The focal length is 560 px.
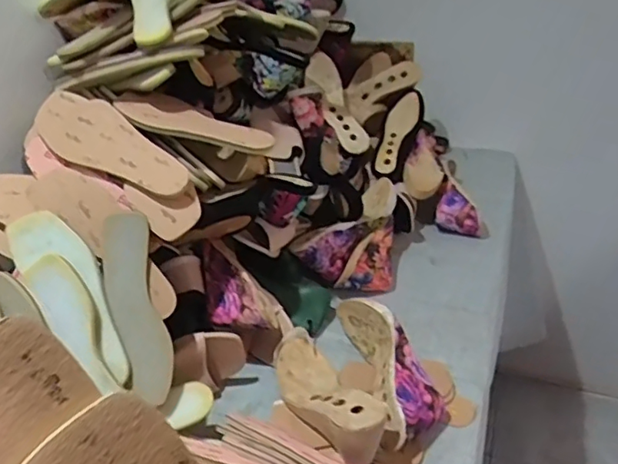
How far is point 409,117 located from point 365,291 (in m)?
0.493

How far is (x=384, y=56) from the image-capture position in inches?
52.43

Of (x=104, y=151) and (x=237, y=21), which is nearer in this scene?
(x=104, y=151)

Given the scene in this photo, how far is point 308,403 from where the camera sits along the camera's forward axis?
73.0cm

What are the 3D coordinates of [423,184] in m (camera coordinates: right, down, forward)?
(0.224, -0.093, 1.100)

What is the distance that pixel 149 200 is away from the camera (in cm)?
73.7

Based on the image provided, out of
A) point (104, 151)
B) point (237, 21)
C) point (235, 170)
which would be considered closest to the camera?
point (104, 151)

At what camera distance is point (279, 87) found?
3.137 feet

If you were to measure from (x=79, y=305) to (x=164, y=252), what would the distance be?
168 mm

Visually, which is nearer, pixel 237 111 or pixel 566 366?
pixel 237 111

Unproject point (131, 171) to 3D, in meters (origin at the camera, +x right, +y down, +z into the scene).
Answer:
(-0.235, -0.080, 0.741)

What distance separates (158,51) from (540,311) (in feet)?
3.936

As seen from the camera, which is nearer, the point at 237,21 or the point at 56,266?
the point at 56,266

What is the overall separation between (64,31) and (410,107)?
0.701m

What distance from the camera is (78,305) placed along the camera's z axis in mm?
671

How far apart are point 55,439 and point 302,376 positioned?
576 mm

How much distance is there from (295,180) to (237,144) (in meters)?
0.121

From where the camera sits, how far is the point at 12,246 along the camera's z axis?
70.6 centimetres

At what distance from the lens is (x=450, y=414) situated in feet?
2.435

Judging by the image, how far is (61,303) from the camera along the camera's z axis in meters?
0.664

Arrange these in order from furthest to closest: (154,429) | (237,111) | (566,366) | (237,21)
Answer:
(566,366) > (237,21) > (237,111) > (154,429)

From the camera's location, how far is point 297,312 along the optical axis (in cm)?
88.2

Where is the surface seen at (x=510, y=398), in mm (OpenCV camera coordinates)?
(600, 494, 1665)
